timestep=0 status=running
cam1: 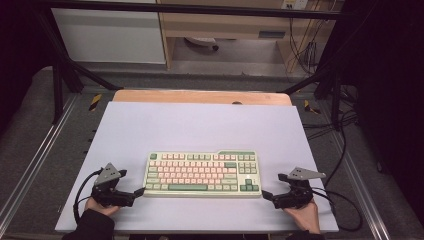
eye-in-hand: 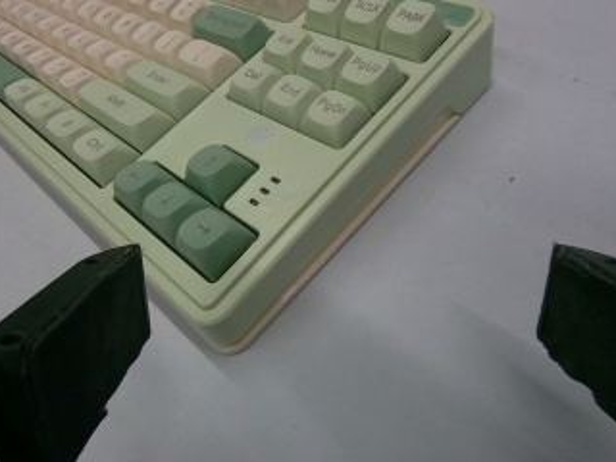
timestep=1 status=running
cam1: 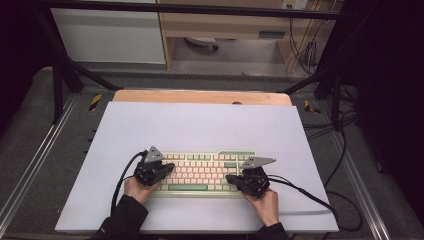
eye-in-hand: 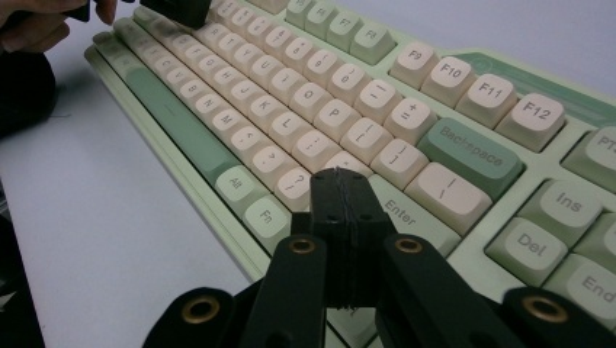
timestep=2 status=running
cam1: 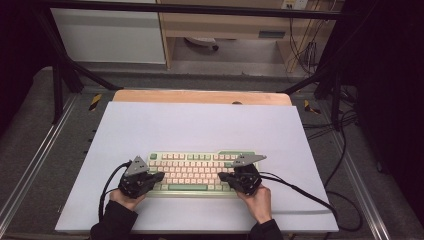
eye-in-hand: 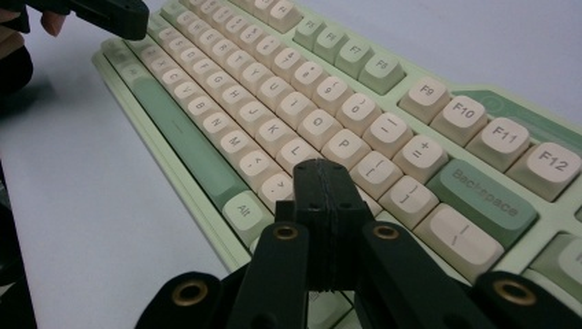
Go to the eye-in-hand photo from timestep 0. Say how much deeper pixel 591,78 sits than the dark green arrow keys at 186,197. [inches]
Pixel 591,78 is 1.5 in farther back.
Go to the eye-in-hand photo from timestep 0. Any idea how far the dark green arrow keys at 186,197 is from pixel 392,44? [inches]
3.5 in or so.
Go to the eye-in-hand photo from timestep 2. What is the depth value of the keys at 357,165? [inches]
Roughly 5.4 in from the viewpoint.
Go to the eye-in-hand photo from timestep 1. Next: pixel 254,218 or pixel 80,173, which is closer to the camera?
Pixel 254,218 is in front.
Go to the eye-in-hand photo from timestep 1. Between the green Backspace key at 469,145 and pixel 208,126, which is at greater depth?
That would be pixel 208,126.
